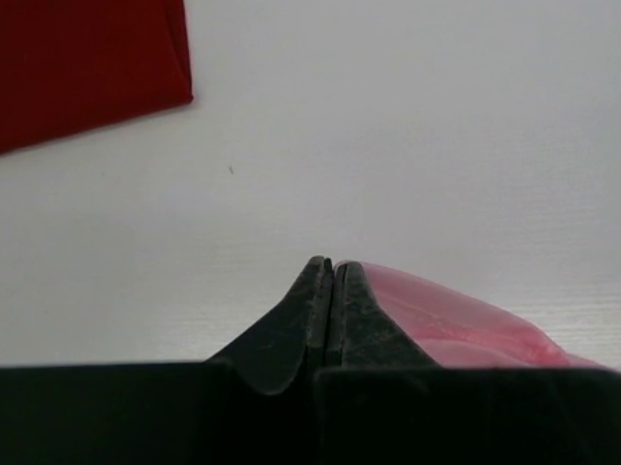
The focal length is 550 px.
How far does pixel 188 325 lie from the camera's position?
0.372 metres

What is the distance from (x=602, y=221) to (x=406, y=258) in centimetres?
14.6

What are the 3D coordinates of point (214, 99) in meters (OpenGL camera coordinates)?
(-0.073, 0.102, -0.420)

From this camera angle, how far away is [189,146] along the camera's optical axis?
1.344 ft

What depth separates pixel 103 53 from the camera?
1.347 feet

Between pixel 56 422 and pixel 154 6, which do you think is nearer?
pixel 56 422

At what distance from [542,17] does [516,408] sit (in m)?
0.471

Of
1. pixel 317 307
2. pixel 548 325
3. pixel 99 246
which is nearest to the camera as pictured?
pixel 317 307

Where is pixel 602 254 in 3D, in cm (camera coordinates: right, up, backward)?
(20.6, -1.6, -36.7)

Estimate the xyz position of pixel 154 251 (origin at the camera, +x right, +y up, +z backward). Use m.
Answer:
(-0.107, -0.013, -0.388)

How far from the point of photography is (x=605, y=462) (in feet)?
0.097

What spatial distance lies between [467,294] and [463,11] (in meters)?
0.234

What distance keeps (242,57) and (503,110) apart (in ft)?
0.682

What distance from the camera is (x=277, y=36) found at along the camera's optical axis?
1.419ft

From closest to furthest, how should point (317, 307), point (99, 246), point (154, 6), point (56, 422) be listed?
point (56, 422) → point (317, 307) → point (99, 246) → point (154, 6)

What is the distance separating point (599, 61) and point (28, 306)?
18.12 inches

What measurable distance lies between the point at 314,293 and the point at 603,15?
0.436 metres

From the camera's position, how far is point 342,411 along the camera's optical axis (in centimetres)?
3.5

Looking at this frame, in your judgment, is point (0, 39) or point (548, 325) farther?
point (0, 39)

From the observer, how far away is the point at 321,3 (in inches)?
17.30

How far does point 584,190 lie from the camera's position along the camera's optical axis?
382mm

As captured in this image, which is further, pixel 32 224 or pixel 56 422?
pixel 32 224

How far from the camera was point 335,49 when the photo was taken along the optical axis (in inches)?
16.78
